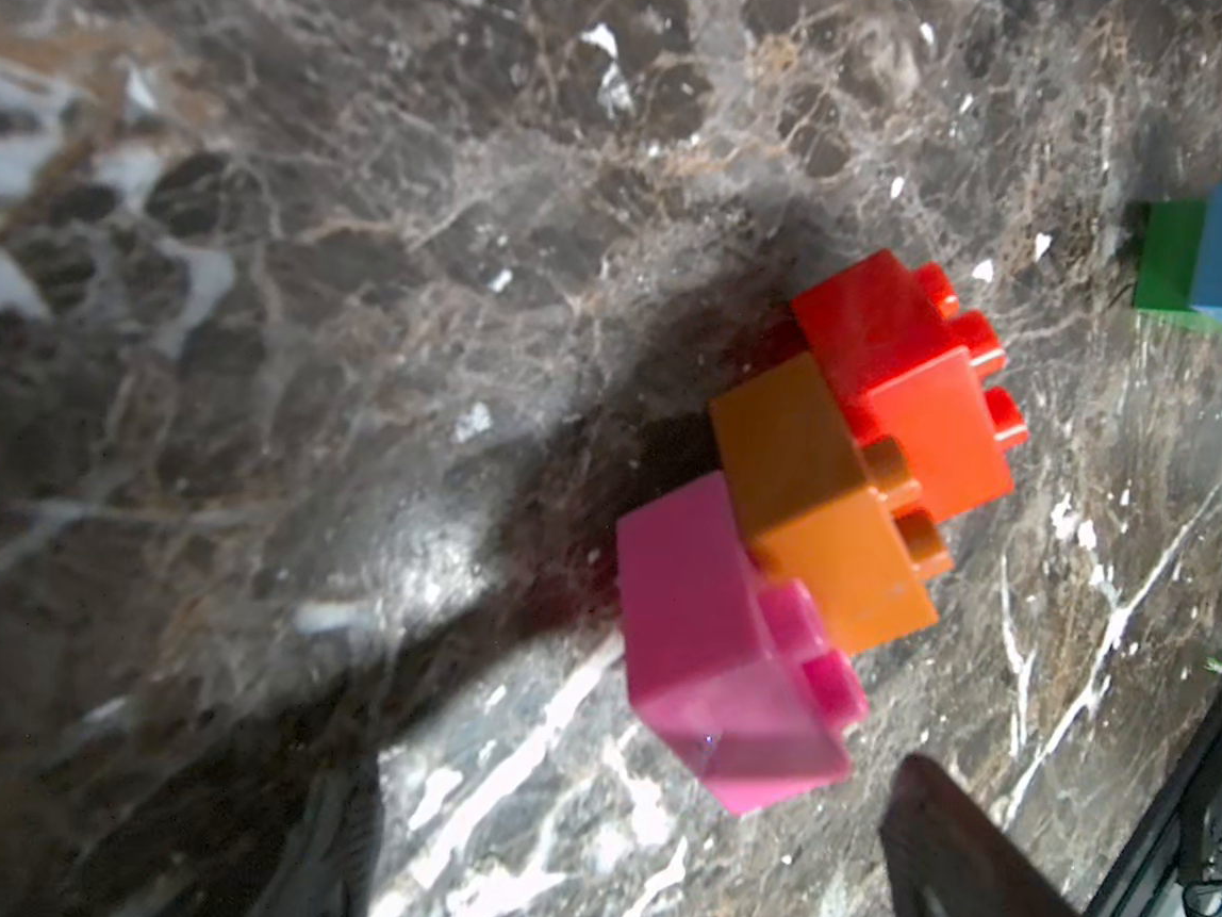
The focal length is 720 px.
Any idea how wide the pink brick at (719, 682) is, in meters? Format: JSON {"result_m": 0.027}
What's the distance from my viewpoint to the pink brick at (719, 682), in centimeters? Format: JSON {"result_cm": 8.8}
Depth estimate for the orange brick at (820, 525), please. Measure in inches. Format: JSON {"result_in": 3.8}
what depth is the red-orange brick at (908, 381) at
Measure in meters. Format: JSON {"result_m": 0.104}
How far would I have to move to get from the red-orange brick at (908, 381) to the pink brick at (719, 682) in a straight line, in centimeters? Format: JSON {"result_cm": 4.9}
